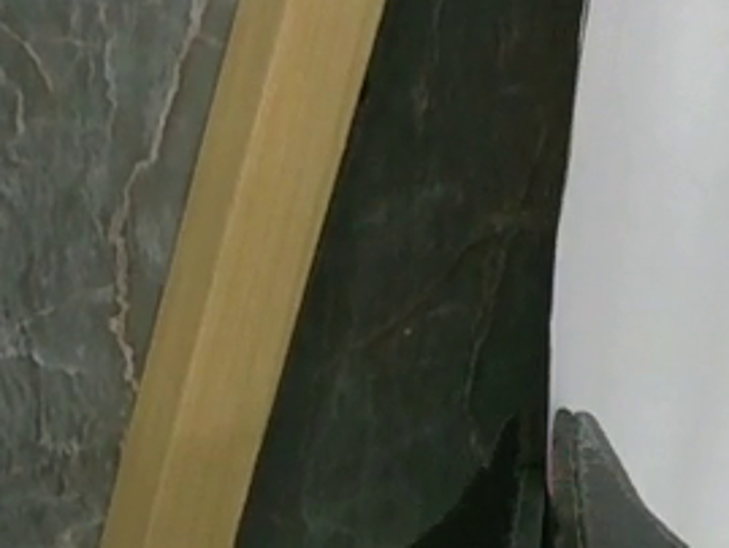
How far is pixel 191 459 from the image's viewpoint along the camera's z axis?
184mm

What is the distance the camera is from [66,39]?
0.170m

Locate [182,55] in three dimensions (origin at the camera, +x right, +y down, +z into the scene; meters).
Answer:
(-0.026, -0.032, 0.179)

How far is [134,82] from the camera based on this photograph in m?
0.177

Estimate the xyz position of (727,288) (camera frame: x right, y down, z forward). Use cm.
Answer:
(7.8, 0.3, 24.1)

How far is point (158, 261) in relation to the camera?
0.616 ft

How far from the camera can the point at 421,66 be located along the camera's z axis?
20.1 centimetres

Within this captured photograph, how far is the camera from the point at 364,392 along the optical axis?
8.51 inches

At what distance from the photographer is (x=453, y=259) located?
217 mm

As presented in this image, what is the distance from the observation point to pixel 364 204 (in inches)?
8.02

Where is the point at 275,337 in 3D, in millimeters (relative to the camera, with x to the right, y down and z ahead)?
(-13, 10, 184)

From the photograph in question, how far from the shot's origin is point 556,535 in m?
0.098
